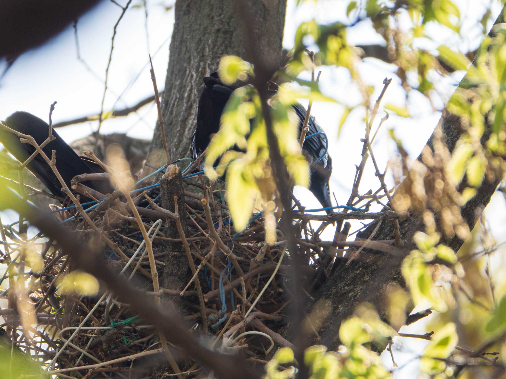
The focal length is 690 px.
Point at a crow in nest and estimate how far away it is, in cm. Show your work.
Pixel: (309, 147)
Edges: (199, 102), (331, 170)
Span in pixels = √((331 - 199)² + (170 - 102)²) = 148 px
True span ≈ 21.0 cm
Distance from the camera = focal length · true span / span in pixels = 690 · 21.0 / 148 = 97.9 cm
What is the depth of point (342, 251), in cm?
79.7
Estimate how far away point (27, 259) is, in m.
0.816
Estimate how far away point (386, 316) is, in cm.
75.0
